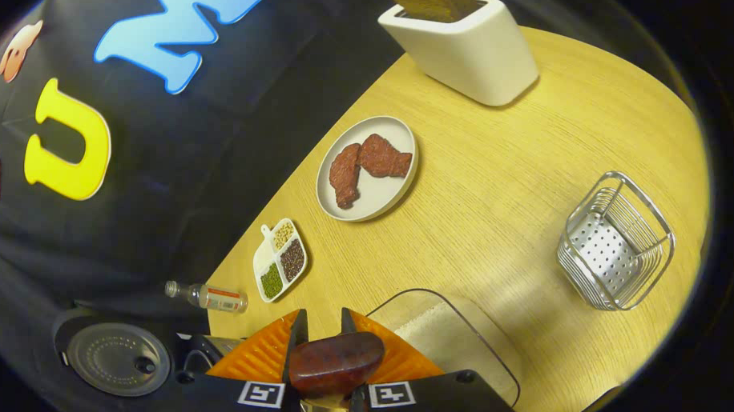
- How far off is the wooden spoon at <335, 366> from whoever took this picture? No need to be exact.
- 6 centimetres
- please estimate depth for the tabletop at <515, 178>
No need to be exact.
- 27 centimetres
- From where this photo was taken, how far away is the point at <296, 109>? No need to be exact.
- 55 centimetres
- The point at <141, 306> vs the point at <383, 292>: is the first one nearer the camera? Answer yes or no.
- no
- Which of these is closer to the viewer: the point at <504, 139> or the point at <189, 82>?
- the point at <504, 139>
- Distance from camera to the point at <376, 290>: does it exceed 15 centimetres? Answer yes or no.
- yes
